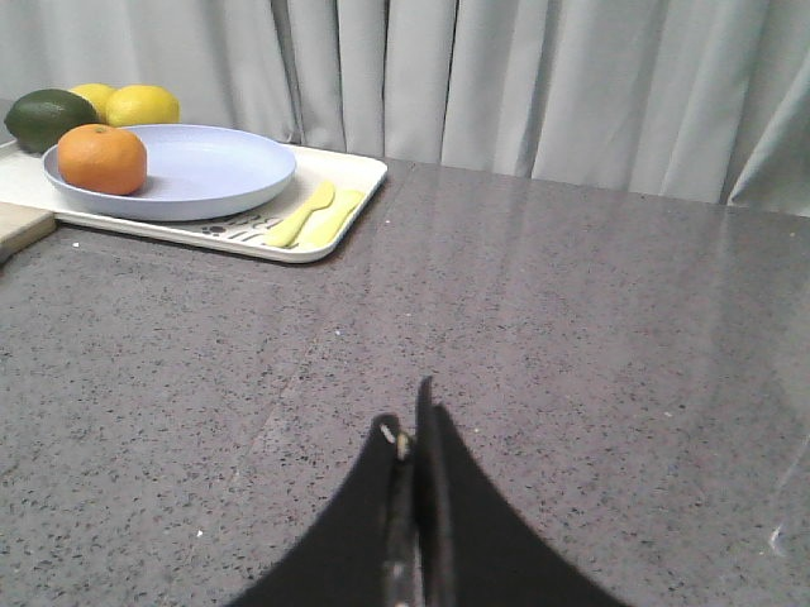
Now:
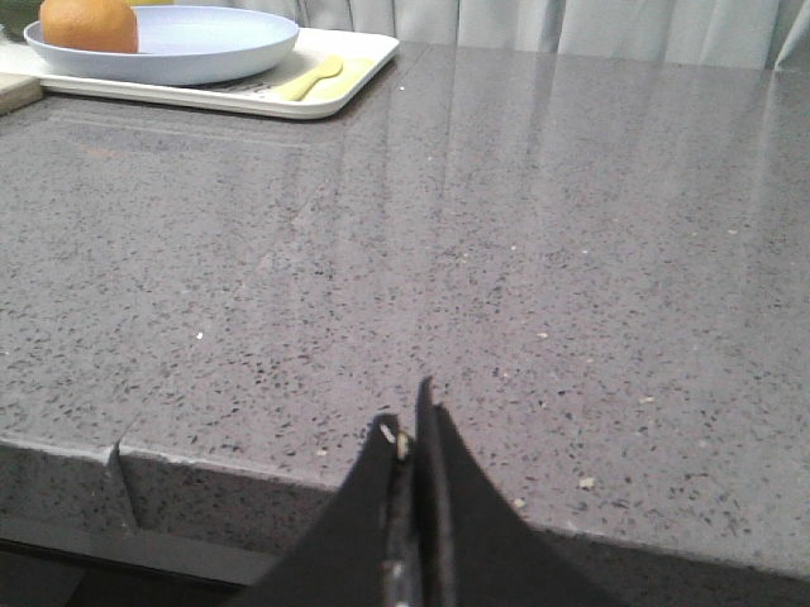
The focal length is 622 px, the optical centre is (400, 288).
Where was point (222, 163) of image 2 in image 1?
[221, 319]
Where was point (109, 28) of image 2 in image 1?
[121, 166]
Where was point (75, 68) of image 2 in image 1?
[87, 204]
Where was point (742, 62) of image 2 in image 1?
[698, 196]
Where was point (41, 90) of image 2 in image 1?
[54, 222]
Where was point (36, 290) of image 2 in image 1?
[55, 476]
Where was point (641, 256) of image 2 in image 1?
[587, 440]
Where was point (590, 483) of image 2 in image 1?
out of view
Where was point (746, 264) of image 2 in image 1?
[677, 452]
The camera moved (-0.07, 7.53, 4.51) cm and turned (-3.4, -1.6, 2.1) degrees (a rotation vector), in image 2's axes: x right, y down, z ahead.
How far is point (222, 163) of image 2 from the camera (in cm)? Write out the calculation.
In image 1: (221, 319)
Lens distortion: small
Without the rotation = (221, 319) rotated by (3.4, 1.6, -2.1) degrees = (240, 288)
Shift in y = 288 - 163 = 125 px
Pixels from centre = 288 - 288 = 0 px
Depth = (focal length * move down - pixels from centre * move ahead) / shift = (622 * 7.53 - 0 * 4.51) / 125 = (4683.66 - 0) / 125 = 4683.66 / 125 = 37.5 cm
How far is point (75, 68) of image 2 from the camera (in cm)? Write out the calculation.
In image 1: (87, 204)
Lens distortion: small
Without the rotation = (87, 204) rotated by (3.4, 1.6, -2.1) degrees = (102, 179)
Shift in y = 179 - 68 = 111 px
Pixels from centre = 179 - 288 = -109 px
Depth = (focal length * move down - pixels from centre * move ahead) / shift = (622 * 7.53 - (-109) * 4.51) / 111 = (4683.66 - (-491.59)) / 111 = 5175.25 / 111 = 46.6 cm
